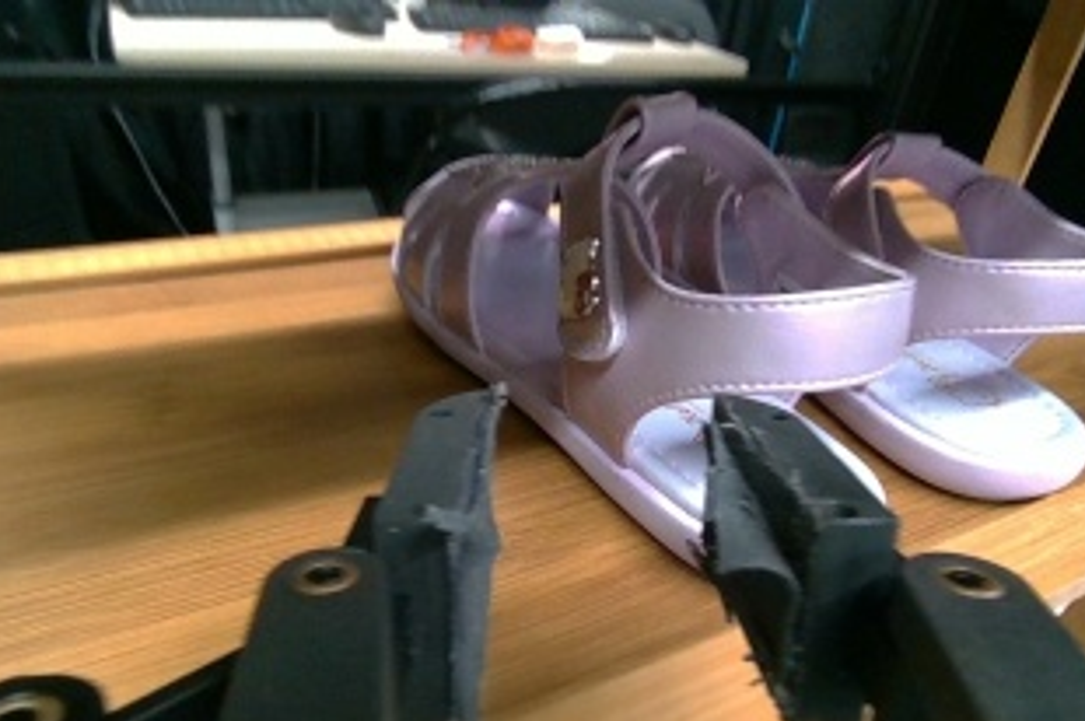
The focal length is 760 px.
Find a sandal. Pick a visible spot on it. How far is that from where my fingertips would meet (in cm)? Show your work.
Where the fingertips would meet: at (603, 470), depth ~ 11.4 cm
Sandal: at (649, 358), depth ~ 14.6 cm
Ahead = object depth - fingertip depth = 14.6 - 11.4 = 3.2 cm
Right of the fingertips ~ 1.1 cm
Down from the fingertips ~ -1.9 cm
Total distance = sqrt(ahead**2 + right**2 + down**2) = sqrt(3.2**2 + 1.1**2 + (-1.9)**2) = 3.9 cm
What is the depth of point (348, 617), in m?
0.068
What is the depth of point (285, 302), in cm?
23.4
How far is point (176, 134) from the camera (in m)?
1.536
